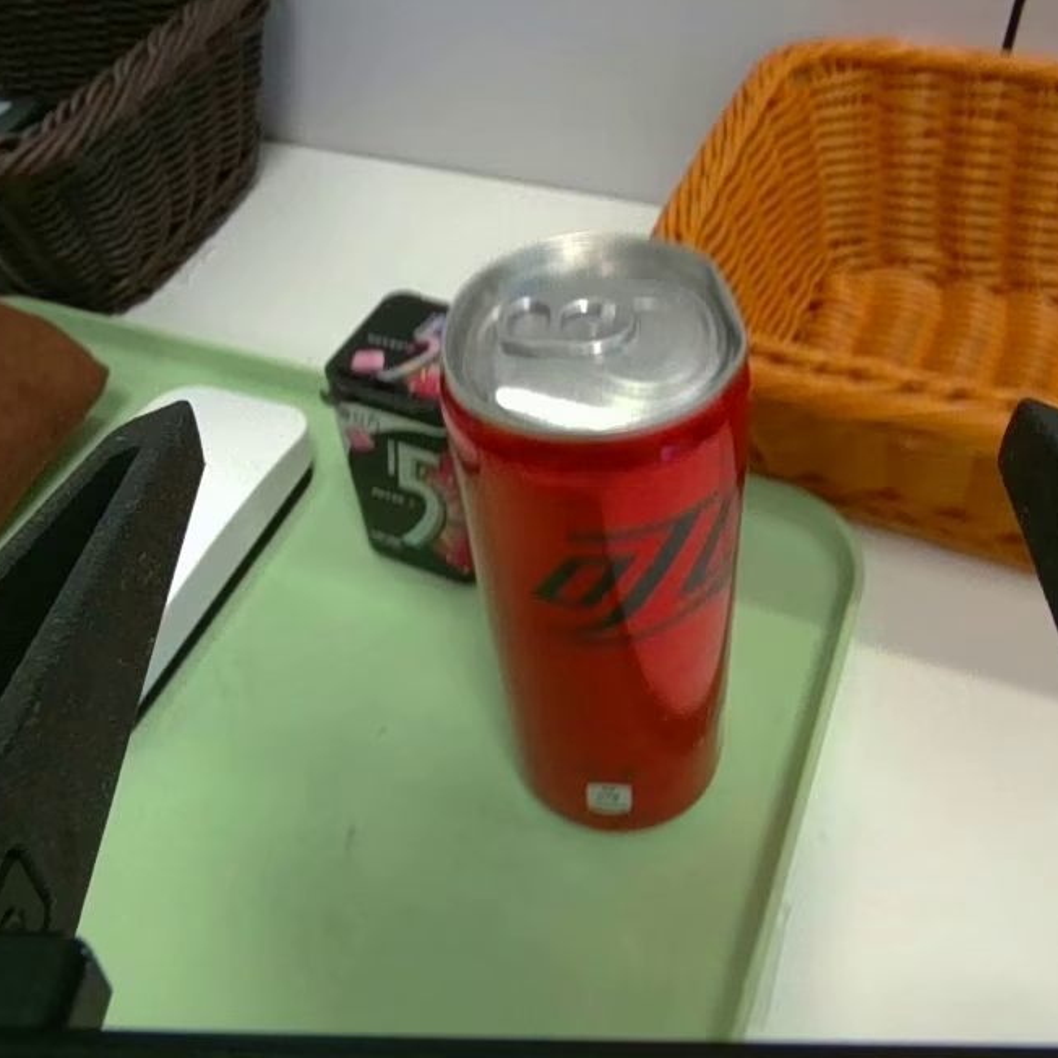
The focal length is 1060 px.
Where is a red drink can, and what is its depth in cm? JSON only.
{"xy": [596, 349], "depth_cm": 17.9}
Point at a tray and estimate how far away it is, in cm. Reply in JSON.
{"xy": [349, 890], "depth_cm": 26.7}
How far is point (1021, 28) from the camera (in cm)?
36.9
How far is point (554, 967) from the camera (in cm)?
25.1
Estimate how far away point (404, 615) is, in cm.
32.8
